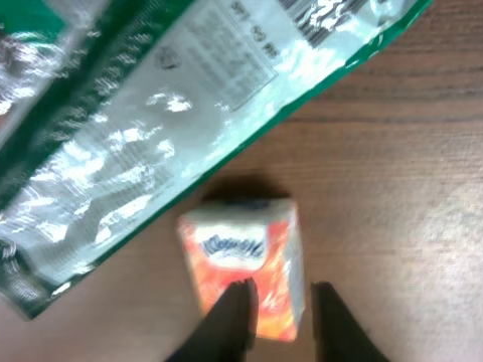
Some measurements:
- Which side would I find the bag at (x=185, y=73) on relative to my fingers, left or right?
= left
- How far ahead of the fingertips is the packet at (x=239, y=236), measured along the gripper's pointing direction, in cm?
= 5
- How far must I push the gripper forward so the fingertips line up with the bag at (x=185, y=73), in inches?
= 2
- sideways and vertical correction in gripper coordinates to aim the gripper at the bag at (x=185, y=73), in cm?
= 3 to the left, 6 up
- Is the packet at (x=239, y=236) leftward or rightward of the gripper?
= left
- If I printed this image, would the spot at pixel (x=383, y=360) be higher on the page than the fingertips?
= no
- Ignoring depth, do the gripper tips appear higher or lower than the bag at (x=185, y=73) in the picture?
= lower
